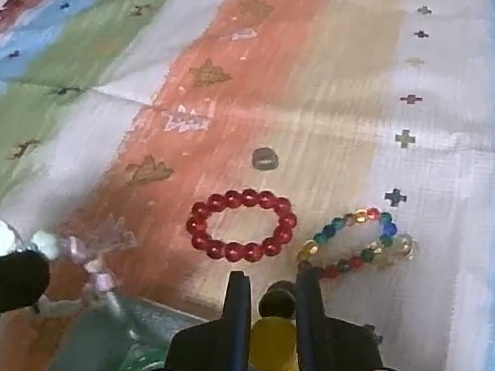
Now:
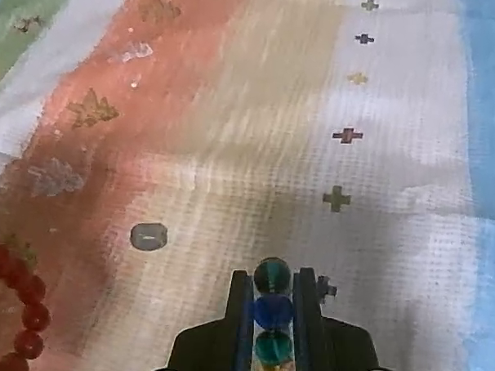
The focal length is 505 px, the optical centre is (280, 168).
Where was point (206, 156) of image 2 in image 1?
[307, 109]
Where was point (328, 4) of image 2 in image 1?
[391, 8]
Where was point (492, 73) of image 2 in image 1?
out of view
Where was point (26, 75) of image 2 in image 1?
[147, 47]
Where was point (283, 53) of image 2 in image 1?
[359, 42]
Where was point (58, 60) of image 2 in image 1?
[174, 37]
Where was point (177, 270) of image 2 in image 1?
[288, 183]
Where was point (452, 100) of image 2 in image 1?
[487, 80]
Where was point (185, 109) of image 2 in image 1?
[285, 76]
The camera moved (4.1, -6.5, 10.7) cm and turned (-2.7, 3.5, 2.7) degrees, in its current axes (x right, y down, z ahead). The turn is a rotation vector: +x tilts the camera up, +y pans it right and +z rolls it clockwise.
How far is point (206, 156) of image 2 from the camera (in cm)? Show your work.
Same point in image 1: (307, 109)
Lens distortion: small
With the camera's turn undone = (307, 109) rotated by (2.7, -3.5, -2.7) degrees = (273, 84)
Shift in y = 84 - 156 = -72 px
Pixels from centre = 84 - 168 = -84 px
Depth = (focal length * move down - pixels from centre * move ahead) / shift = (505 * (-6.5) - (-84) * 10.7) / (-72) = (-3282.5 - (-898.8)) / (-72) = -2383.7 / (-72) = 33.1 cm
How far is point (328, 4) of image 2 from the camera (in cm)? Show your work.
Same point in image 1: (391, 8)
Lens distortion: too large to triangulate
Depth by eye: about 43.3 cm
